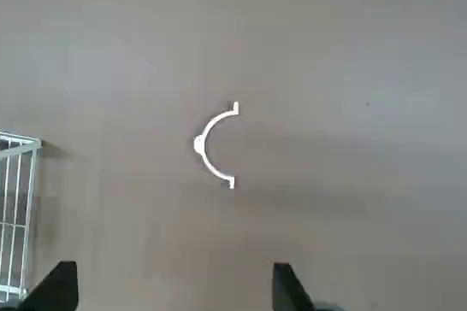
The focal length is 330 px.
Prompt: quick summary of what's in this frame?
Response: A white C-shaped plastic piece lies on a plain grey-brown surface, with part of a white wire rack or basket at the left and dark gripper tips along the bottom edge.

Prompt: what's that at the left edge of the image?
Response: It's part of a white wire rack or basket with thin bars.

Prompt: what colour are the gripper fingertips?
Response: Black

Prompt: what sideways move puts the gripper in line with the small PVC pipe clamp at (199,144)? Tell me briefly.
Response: For the small PVC pipe clamp at (199,144): 1cm right.

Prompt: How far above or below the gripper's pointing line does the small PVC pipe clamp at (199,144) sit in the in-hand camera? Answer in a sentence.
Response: Moving 2cm up aligns it.

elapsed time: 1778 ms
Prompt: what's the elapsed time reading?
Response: The elapsed time is 1778 ms.

